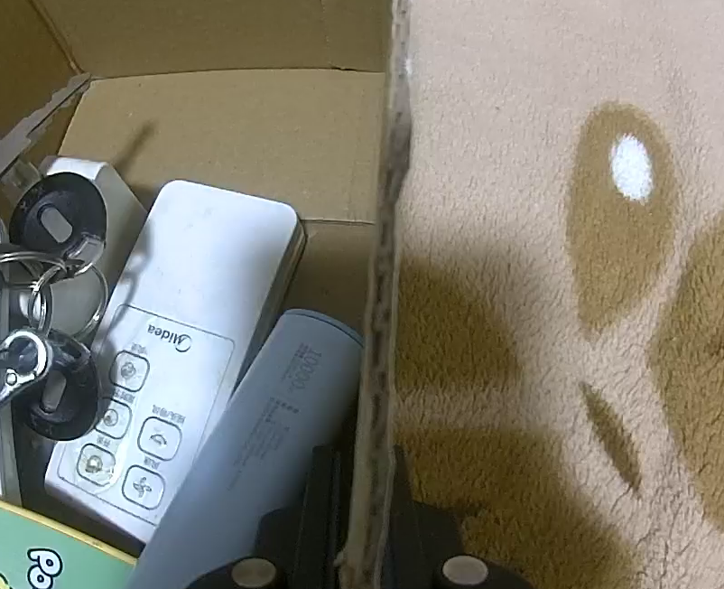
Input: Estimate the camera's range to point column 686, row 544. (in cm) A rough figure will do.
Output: approx. 14 centimetres
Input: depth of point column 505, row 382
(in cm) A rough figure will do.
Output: approx. 17 centimetres
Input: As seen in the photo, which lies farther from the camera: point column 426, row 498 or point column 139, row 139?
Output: point column 139, row 139
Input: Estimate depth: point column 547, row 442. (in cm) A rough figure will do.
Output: approx. 16 centimetres
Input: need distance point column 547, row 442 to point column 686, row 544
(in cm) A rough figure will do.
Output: approx. 6 centimetres
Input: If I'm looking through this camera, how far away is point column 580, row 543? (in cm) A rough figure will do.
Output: approx. 15 centimetres
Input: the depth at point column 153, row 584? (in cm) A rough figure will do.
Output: approx. 11 centimetres
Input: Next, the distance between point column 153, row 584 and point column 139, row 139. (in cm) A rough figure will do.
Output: approx. 16 centimetres
